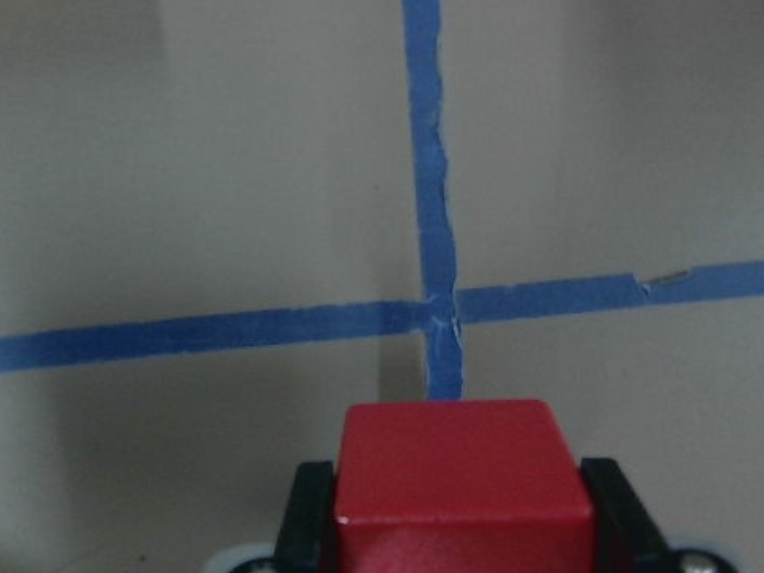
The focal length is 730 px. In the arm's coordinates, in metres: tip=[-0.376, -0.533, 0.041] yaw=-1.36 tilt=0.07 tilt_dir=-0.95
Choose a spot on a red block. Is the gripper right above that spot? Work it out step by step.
Red block: pixel (465, 510)
Going straight down, the gripper lands at: (454, 500)
Error right in the image ~ -0.001 m
Error up in the image ~ 0.010 m
Image right, in the arm's axes = (cos(yaw), sin(yaw)) = (cos(-1.36), sin(-1.36)) = (0.209, -0.978)
Image up, in the arm's axes = (-sin(yaw), cos(yaw)) = (0.978, 0.209)
Move = error right * image right + error up * image up = -0.001 * (0.209, -0.978) + 0.010 * (0.978, 0.209) = (0.010, 0.003) m
Target = tip + move = (-0.376, -0.533) + (0.010, 0.003) = (-0.366, -0.530) m
Length of the move = sqrt(0.010**2 + 0.003**2) = 0.010 m
Lined up (within 0.02 m)? 0.010 < 0.02, so yes
